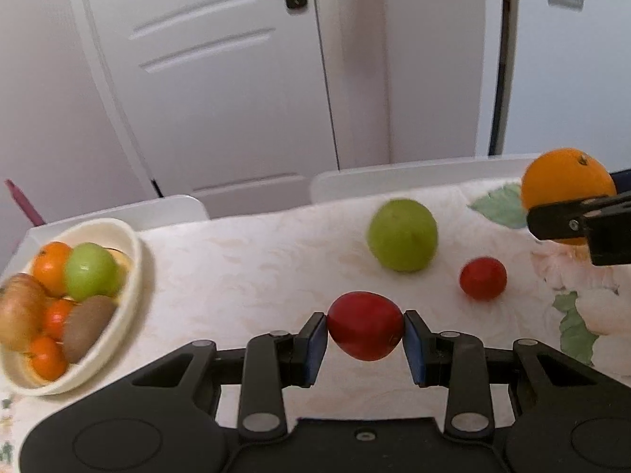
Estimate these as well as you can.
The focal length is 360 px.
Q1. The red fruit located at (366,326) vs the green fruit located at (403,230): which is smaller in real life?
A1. the red fruit

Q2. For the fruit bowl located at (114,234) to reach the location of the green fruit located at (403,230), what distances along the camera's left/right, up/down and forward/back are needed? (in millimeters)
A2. right: 274 mm, up: 1 mm, back: 47 mm

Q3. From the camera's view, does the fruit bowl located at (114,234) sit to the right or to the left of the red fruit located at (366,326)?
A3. left

